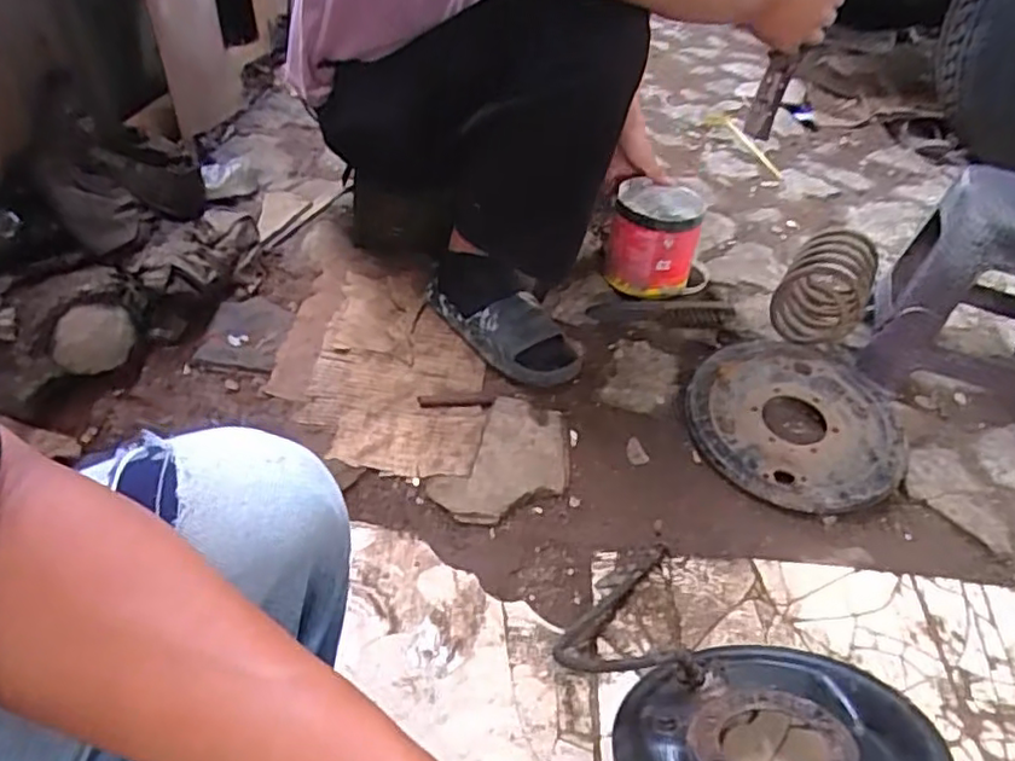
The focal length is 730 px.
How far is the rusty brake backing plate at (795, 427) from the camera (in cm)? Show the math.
Endpoints: (688, 431), (904, 431)
Real span ≈ 31.2 cm
Span in the image = 904 - 688 = 216 px
Distance = focal length × real span / span in the image = 730 × 31.2 / 216 = 105.4 cm
